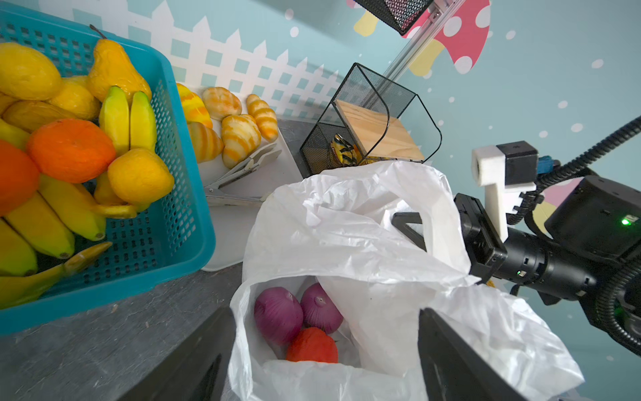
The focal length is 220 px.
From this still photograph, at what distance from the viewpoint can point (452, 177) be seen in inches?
26.78

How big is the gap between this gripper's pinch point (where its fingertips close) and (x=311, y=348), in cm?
25.0

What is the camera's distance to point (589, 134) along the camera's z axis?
48.3 cm

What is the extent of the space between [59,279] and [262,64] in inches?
19.22

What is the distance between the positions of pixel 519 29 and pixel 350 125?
0.48 m

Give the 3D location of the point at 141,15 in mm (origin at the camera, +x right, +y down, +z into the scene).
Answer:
(-294, -266, 359)

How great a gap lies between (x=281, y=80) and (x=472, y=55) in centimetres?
52.7

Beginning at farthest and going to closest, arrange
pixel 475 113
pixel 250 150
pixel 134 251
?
pixel 475 113 → pixel 250 150 → pixel 134 251

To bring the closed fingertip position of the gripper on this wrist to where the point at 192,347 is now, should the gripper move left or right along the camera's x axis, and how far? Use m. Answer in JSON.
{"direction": "left", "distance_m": 0.040}

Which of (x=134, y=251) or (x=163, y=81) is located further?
(x=163, y=81)

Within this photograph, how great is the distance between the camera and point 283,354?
1.049 ft

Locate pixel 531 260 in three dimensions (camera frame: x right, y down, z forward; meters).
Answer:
(0.221, 0.067, 0.239)

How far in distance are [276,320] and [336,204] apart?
0.597ft

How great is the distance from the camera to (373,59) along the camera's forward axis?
69.7cm

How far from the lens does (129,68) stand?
321 mm

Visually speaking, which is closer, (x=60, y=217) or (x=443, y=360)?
(x=443, y=360)

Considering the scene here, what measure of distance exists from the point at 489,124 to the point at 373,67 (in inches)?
14.72

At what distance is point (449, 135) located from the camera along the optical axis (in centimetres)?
67.4

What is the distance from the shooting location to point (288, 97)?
649 millimetres

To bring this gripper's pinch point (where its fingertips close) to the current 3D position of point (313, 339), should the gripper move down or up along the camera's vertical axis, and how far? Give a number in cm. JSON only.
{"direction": "down", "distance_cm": 13.6}

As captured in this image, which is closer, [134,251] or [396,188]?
[396,188]

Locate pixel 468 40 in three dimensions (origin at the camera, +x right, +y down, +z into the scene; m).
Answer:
(0.398, -0.394, 0.617)

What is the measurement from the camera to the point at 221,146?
441 mm

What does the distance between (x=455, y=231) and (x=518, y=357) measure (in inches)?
3.77

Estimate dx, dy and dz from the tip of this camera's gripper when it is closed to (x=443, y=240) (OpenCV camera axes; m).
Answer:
(0.116, -0.008, 0.122)

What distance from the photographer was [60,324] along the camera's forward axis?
234mm

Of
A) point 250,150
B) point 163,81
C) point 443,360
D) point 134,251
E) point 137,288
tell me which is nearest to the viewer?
point 443,360
